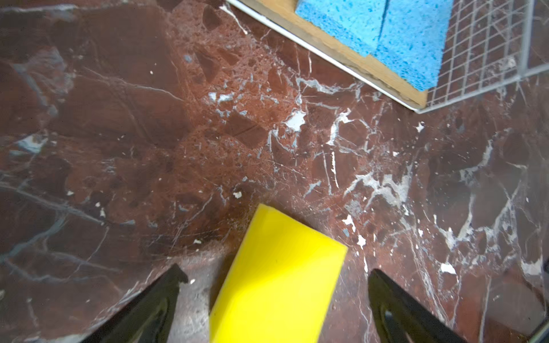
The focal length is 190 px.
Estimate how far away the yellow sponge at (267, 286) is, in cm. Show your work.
Physical size: about 7.3 cm
Edge pixels: (229, 270), (326, 311)
Size in the image = sqrt((326 - 229)^2 + (311 - 270)^2) = 105 px
Distance from the camera = focal length * physical size / size in the image = 190 * 7.3 / 105 = 13.2 cm
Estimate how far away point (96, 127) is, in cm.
12.3
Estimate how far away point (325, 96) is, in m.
0.181
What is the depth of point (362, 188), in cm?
19.1
